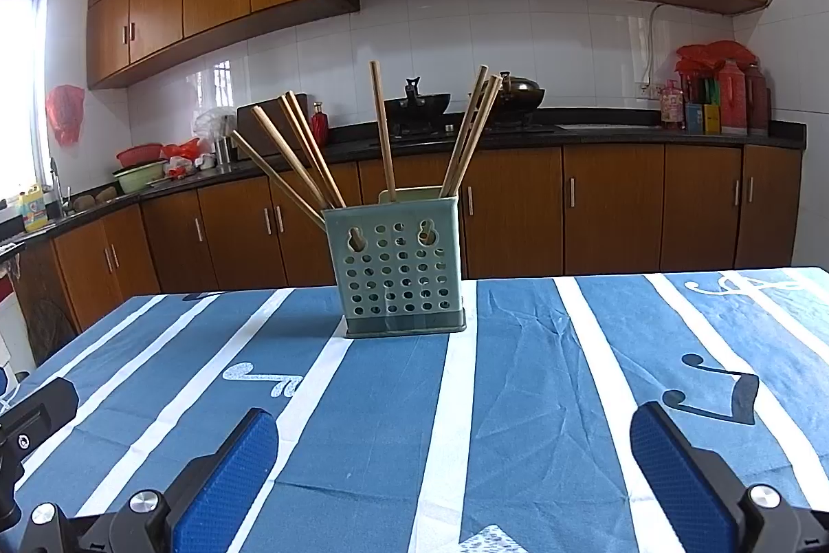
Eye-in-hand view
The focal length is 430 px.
For a two-finger grasp, how wide is the pale green slotted utensil holder near x=396, y=270?
(A) 0.125 m (B) 0.044 m (C) 0.074 m
A

Of the pale green slotted utensil holder near x=396, y=270 and the cloth near x=457, y=549, which sits deeper in the scene?
(A) the cloth (B) the pale green slotted utensil holder
B

